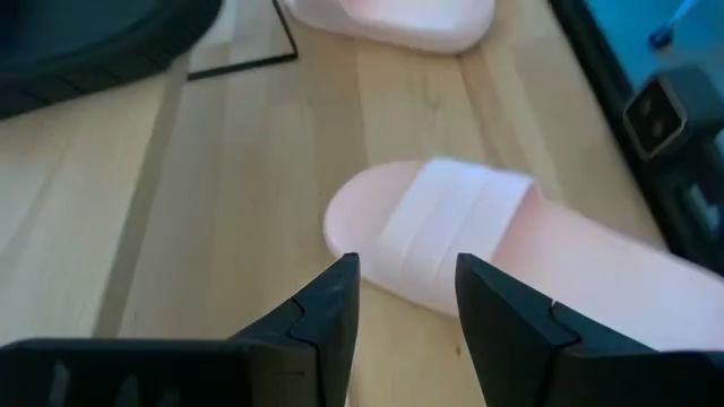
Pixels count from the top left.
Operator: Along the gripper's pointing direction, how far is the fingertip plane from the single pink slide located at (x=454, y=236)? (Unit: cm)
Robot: That'd be 10.8 cm.
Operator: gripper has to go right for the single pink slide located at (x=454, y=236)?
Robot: yes
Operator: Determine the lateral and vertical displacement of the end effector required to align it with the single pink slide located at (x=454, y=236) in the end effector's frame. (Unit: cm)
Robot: Go 4.4 cm right and 3.8 cm down.
